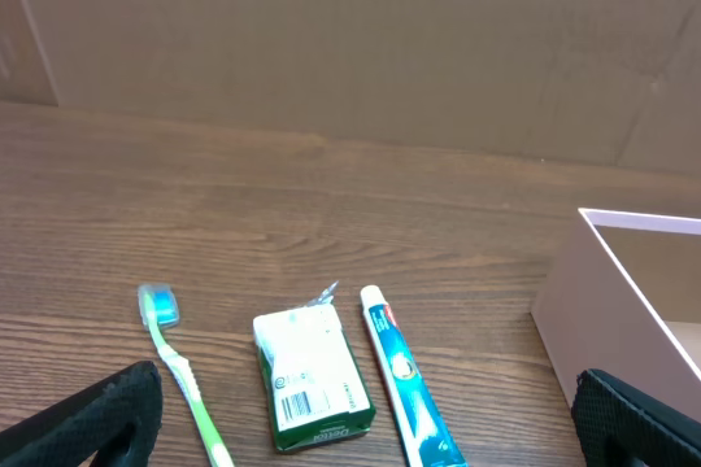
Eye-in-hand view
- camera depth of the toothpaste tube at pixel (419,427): 0.244 m
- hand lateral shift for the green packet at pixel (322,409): left: 0.026 m
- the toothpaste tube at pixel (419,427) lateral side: right
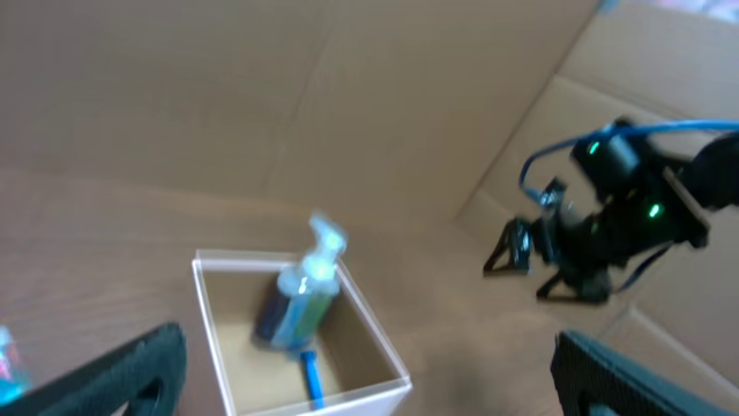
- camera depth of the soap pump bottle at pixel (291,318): 0.434 m
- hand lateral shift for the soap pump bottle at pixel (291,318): left: 0.092 m
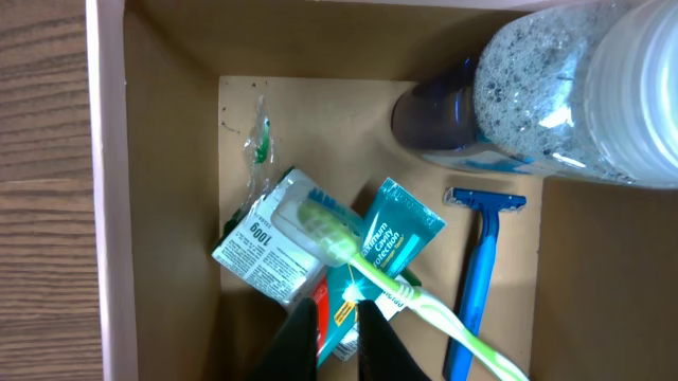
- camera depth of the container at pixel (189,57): 0.134 m
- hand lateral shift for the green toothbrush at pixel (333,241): left: 0.002 m
